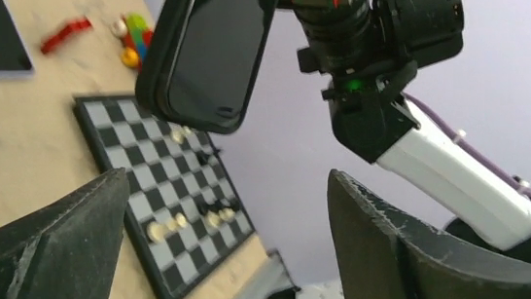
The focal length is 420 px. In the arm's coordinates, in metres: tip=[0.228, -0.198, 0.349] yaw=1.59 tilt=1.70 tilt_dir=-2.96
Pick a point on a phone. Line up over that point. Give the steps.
Phone: pixel (210, 27)
Spot straight below the gripper: below the picture
Offset right in the picture ≈ -0.024 m
Offset up in the picture ≈ 0.071 m
Picture right, in the arm's axes = (cos(yaw), sin(yaw)) = (cos(1.59), sin(1.59)) = (-0.019, 1.000)
Picture up, in the arm's axes = (-sin(yaw), cos(yaw)) = (-1.000, -0.019)
Move = offset right × picture right + offset up × picture up = -0.024 × (-0.019, 1.000) + 0.071 × (-1.000, -0.019) = (-0.071, -0.025) m
Goal = tip + move = (0.228, -0.198) + (-0.071, -0.025) = (0.157, -0.223) m
Distance to move = √((-0.071)² + (-0.025)²) = 0.075 m
Lined up already (within 0.02 m)? 0.075 ≥ 0.02, so no
